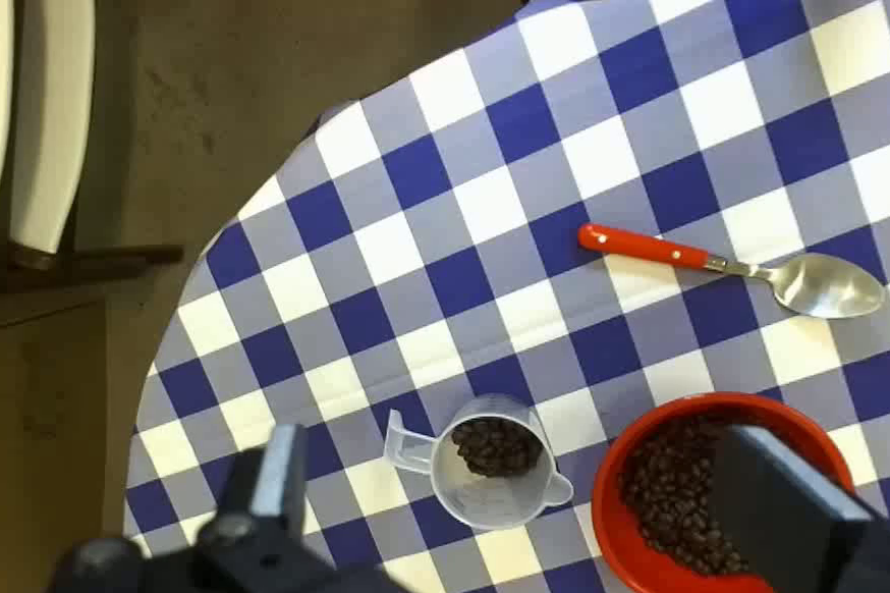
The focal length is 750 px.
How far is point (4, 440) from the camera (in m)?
1.22
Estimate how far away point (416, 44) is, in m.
1.31
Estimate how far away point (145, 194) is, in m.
1.49
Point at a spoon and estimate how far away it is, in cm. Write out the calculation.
Location: (732, 267)
Edges: (578, 242), (886, 298)
Size in the image = sqrt((886 - 578)^2 + (298 - 242)^2) = 313 px
Physical size ≈ 20.5 cm
Distance = focal length * physical size / size in the image = 750 * 20.5 / 313 = 49.1 cm
